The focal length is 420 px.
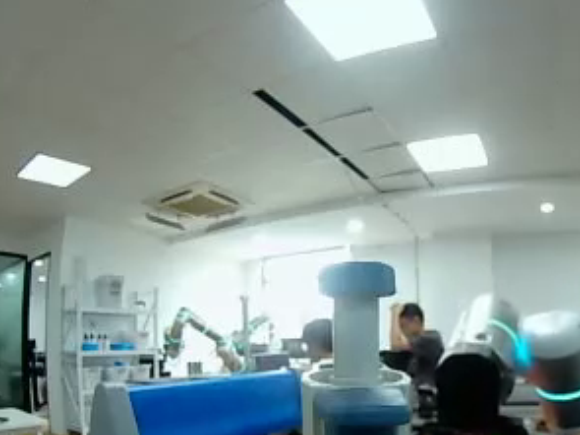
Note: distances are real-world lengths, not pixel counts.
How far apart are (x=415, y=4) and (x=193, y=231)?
4.354 metres

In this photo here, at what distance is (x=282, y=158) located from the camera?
12.056 ft

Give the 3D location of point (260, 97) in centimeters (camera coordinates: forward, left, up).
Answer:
(271.1, 21.1, 80.7)

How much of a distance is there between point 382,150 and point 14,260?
5.042 m

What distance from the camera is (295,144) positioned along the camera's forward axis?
135.01 inches

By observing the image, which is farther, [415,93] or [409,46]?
[415,93]

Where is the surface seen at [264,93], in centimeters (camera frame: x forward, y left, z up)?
(270.3, 18.6, 83.2)

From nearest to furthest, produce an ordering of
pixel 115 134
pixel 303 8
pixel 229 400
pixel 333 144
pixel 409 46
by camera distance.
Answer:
pixel 229 400 < pixel 303 8 < pixel 409 46 < pixel 115 134 < pixel 333 144

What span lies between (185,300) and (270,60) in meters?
4.135

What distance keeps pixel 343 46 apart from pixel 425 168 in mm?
1843

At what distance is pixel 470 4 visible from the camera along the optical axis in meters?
1.796

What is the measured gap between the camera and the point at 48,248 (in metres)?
4.768

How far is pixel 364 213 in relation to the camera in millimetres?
4753

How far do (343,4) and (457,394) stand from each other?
1914 mm

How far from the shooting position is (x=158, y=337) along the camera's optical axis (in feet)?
16.593

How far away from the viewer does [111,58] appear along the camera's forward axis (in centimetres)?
222.4

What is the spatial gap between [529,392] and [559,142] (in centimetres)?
216.7

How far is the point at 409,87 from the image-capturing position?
8.488 feet

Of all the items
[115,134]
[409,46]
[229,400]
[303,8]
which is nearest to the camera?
[229,400]

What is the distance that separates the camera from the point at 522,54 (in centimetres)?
206.9

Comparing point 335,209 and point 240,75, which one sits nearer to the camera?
point 240,75

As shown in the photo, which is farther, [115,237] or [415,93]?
[115,237]

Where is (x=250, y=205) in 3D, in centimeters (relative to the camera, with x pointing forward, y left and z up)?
(484.5, 45.3, 14.5)
